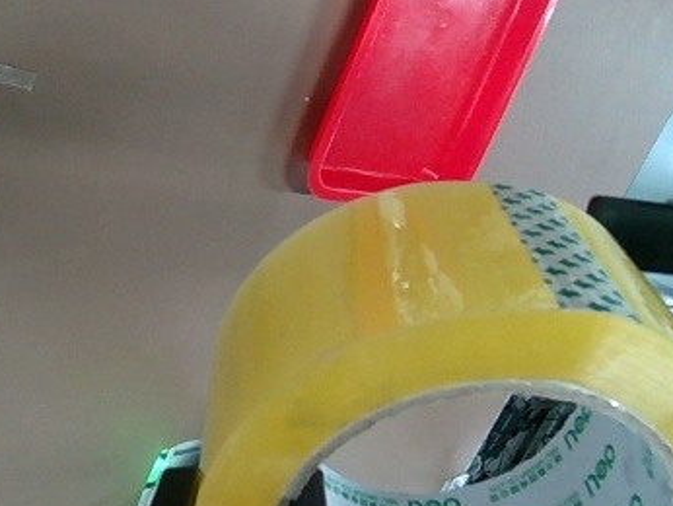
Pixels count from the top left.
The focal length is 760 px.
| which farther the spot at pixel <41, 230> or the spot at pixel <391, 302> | the spot at pixel <41, 230> |
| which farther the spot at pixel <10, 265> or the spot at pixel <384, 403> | the spot at pixel <10, 265> |
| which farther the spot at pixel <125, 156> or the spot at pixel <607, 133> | the spot at pixel <607, 133> |
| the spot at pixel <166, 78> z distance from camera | 580 millimetres |
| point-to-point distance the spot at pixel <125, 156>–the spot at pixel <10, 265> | 123 millimetres |
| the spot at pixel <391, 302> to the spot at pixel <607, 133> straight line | 1105 millimetres |
